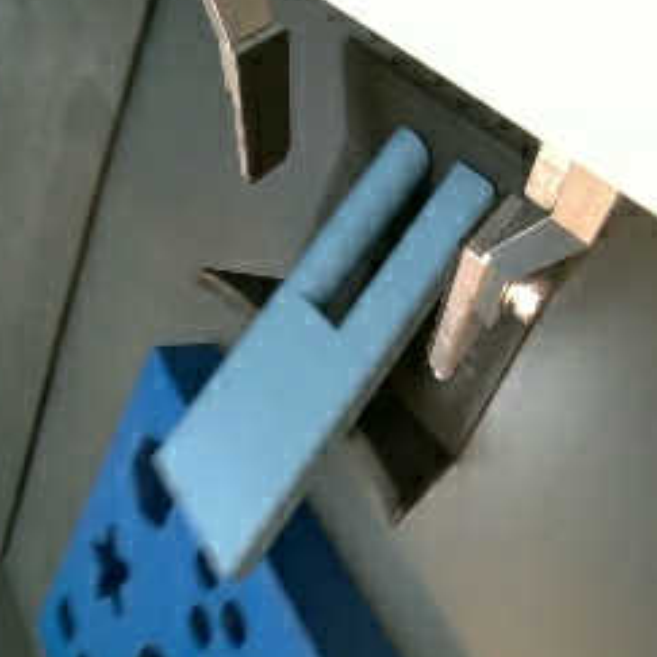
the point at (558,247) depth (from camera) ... 96 mm
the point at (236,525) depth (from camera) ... 147 mm
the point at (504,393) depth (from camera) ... 196 mm
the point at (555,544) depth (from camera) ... 186 mm
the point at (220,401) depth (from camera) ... 165 mm
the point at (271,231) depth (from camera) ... 268 mm
